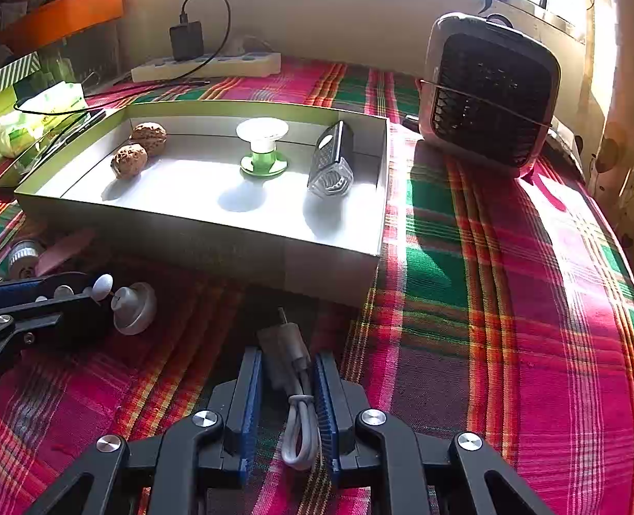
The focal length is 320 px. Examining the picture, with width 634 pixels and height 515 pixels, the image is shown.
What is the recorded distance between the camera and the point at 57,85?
290 mm

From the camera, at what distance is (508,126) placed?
210 mm

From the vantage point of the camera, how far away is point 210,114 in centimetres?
23.8

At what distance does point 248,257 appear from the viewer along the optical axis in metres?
0.134

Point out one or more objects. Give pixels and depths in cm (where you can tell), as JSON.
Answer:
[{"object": "small heater", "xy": [488, 92], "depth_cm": 20.2}, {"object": "grey USB cable", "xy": [294, 386]}, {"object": "shallow open box", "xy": [338, 268], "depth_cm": 12.8}]

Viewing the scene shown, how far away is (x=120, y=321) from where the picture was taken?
0.378ft

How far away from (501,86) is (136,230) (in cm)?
27.2

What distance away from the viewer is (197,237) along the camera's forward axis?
132mm

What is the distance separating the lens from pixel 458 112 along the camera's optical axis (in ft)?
0.740

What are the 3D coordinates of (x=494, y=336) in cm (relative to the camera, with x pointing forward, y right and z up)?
(14.0, 9.2, -3.8)

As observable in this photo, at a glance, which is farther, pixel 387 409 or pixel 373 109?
pixel 373 109

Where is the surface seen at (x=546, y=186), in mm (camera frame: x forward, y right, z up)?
(262, 242, 78)

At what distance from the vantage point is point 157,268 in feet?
0.503

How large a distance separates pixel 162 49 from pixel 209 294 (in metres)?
0.618

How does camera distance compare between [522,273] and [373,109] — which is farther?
[373,109]

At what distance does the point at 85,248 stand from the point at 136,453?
12.5 centimetres

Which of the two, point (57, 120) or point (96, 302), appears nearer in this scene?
point (96, 302)

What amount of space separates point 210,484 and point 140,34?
2.429 feet
